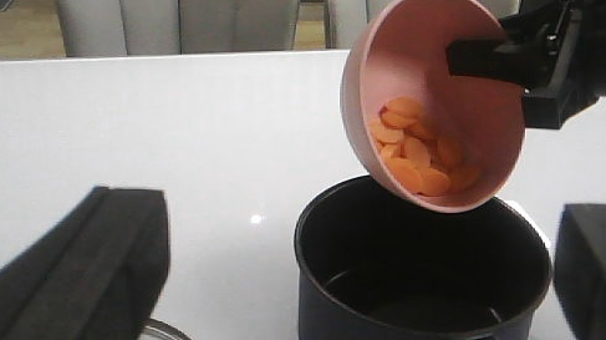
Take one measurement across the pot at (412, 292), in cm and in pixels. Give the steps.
Physical span ≈ 14.9 cm
Edges: (299, 299), (543, 296)
Apparent span = sqrt((543 - 299)^2 + (299 - 296)^2) = 244 px
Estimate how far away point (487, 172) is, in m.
0.382
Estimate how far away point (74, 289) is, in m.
0.080
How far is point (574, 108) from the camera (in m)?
0.335
